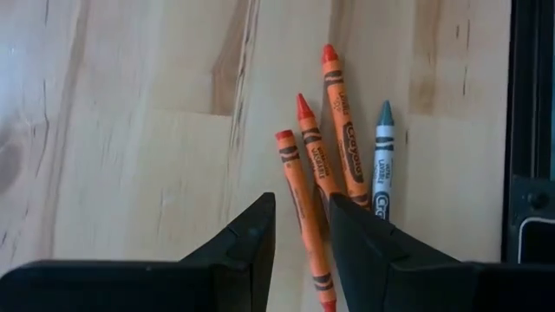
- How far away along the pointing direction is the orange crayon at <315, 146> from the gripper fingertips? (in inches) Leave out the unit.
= 1.2
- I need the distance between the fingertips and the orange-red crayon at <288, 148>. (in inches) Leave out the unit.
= 1.3
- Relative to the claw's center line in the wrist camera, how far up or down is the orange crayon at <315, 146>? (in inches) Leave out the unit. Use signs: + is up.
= 0.6
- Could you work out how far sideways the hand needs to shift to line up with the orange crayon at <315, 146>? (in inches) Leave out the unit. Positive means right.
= 0.3
